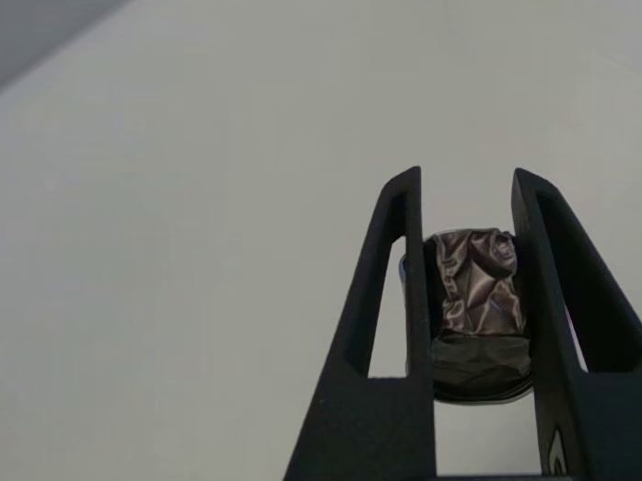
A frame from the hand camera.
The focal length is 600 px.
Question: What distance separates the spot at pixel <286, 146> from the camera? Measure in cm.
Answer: about 33.7 centimetres

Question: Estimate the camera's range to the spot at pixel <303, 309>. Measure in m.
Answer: about 0.280 metres

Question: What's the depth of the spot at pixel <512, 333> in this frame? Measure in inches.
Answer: about 3.7 inches

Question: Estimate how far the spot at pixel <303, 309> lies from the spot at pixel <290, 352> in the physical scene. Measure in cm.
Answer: about 2.1 centimetres

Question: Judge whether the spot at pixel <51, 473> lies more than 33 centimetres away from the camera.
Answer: no

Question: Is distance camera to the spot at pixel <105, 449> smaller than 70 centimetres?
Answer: yes

